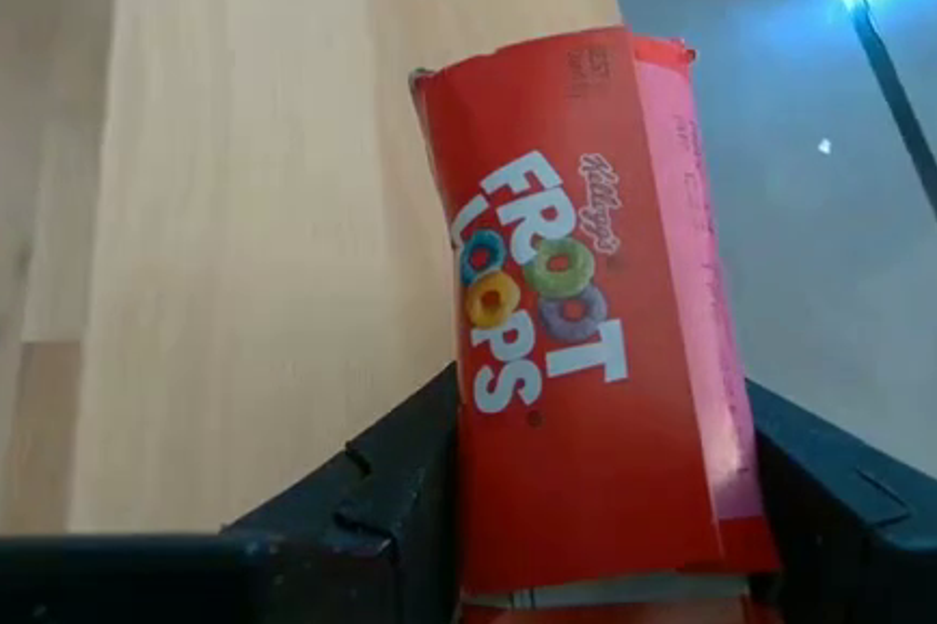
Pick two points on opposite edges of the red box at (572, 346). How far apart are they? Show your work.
Real size ≈ 3.0 cm
Endpoints: (457, 355), (733, 334)
Apparent size = sqrt((733 - 457)^2 + (355 - 334)^2) = 277 px
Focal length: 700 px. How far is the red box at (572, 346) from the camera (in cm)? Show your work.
Depth = focal length * real size / apparent size = 700 * 3.0 / 277 = 7.6 cm
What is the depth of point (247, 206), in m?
0.228
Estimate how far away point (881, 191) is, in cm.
171.1
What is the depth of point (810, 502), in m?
0.067
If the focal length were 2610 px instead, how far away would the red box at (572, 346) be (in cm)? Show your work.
Depth = focal length * real size / apparent size = 2610 * 3.0 / 277 = 28.3 cm
